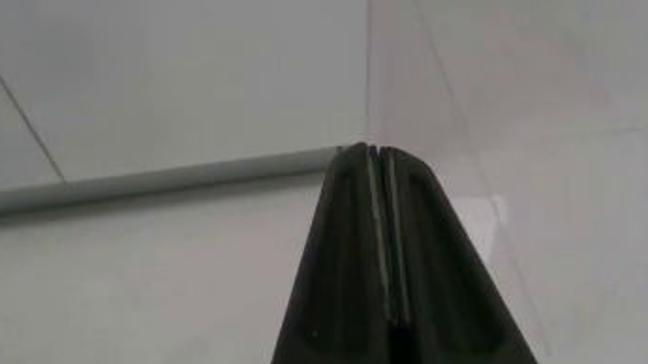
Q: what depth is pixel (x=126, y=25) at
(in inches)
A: roughly 25.2 inches
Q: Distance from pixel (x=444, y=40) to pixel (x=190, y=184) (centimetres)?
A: roughly 48.5 centimetres
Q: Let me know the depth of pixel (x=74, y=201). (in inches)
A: roughly 33.7 inches
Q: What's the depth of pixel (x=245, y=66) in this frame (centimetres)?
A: roughly 71.2 centimetres
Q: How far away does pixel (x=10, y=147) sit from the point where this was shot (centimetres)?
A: roughly 76.2 centimetres
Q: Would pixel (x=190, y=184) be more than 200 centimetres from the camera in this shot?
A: no
